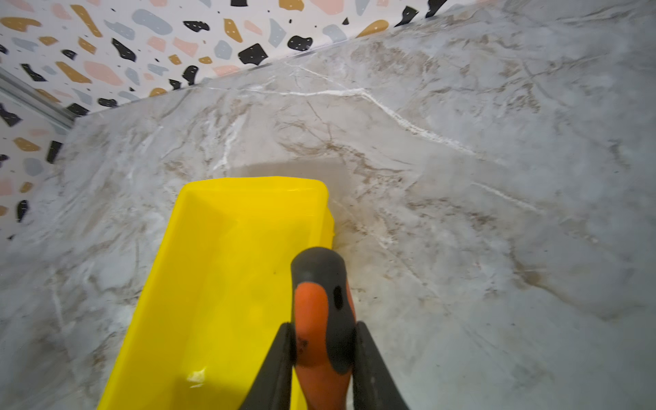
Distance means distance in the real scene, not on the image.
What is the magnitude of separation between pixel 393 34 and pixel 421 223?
307 mm

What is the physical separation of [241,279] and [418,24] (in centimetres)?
45.2

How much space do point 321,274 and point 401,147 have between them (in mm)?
254

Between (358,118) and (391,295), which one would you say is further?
(358,118)

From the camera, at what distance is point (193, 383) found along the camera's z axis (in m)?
0.249

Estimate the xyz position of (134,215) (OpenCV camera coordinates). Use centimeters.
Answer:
(-31.3, 1.7, 37.9)

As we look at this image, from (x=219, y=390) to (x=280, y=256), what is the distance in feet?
0.463

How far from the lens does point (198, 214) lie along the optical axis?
273 mm

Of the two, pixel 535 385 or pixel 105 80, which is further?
pixel 105 80

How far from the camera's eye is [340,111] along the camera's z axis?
346mm

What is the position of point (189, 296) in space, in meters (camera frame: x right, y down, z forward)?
(-0.154, 0.099, 0.265)

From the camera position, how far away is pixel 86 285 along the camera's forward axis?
0.349 metres

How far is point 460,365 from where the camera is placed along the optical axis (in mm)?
200

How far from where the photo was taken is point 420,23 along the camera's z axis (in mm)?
379

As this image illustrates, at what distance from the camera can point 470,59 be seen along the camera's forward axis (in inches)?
12.56

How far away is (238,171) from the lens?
0.355m

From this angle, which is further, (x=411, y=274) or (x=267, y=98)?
(x=267, y=98)

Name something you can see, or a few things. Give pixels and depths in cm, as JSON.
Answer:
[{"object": "bin", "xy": [219, 266], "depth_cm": 29.4}, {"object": "screwdriver", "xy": [319, 301], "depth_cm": 7.9}]
